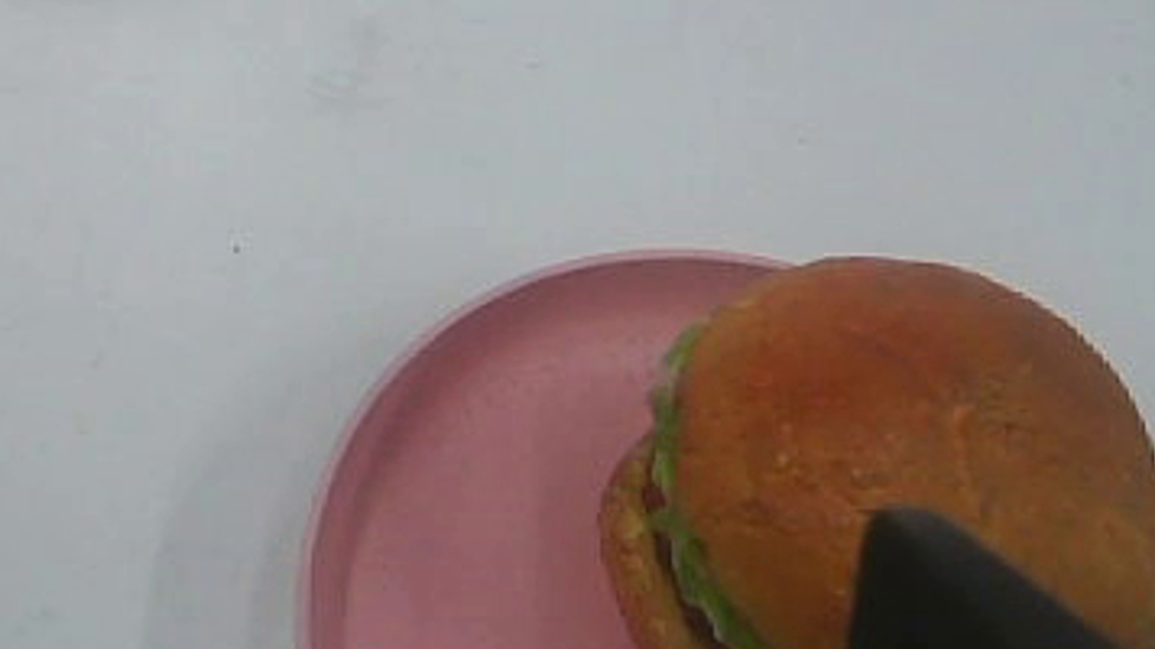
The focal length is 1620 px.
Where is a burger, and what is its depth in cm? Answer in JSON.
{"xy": [858, 384], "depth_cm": 32.3}
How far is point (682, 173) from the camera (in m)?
0.49
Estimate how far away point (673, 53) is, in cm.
53.0
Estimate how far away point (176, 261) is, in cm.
45.8
